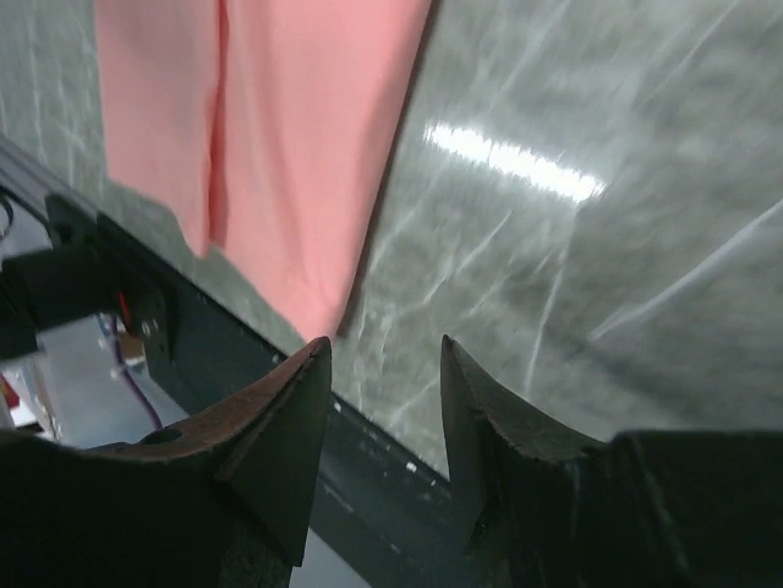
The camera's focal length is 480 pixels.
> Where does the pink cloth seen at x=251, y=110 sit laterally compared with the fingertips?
left by 0.068 m
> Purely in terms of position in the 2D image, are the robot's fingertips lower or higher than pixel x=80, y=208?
lower
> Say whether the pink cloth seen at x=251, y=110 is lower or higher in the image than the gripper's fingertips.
higher
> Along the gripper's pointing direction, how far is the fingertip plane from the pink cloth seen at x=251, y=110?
0.132 m
